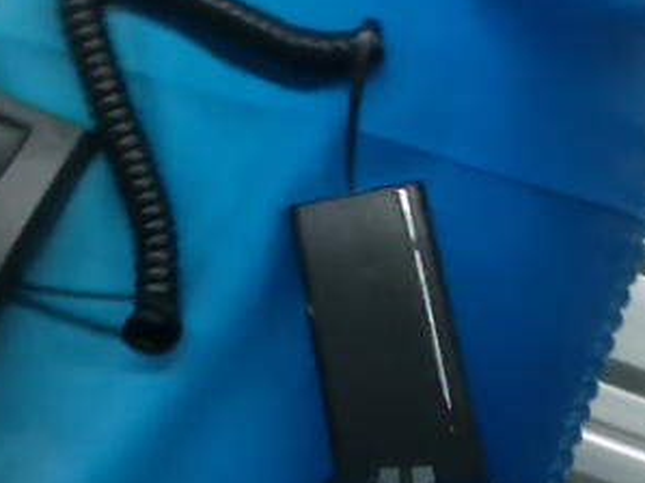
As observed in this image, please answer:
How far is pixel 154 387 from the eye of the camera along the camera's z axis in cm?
33.0

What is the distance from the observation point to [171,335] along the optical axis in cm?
31.8

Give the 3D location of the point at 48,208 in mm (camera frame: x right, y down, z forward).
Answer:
(-86, -11, 321)

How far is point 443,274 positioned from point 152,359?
3.94 inches

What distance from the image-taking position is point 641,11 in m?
0.308

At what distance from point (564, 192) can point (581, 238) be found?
0.016 metres

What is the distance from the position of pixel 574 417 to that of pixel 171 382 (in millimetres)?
134

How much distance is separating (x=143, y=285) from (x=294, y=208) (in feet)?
0.177

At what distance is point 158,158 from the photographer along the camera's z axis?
330mm

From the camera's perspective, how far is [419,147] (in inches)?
12.85

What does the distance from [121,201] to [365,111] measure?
8.6 centimetres

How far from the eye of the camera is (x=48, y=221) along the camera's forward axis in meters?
0.326

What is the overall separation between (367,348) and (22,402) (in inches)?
4.55

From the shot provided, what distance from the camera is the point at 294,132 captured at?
1.077 ft

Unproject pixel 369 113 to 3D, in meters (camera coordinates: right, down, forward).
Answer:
(0.016, -0.043, 0.327)

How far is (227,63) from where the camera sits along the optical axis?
1.080 feet

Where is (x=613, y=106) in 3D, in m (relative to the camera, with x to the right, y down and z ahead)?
(0.096, -0.045, 0.313)

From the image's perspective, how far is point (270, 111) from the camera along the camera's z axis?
12.95 inches
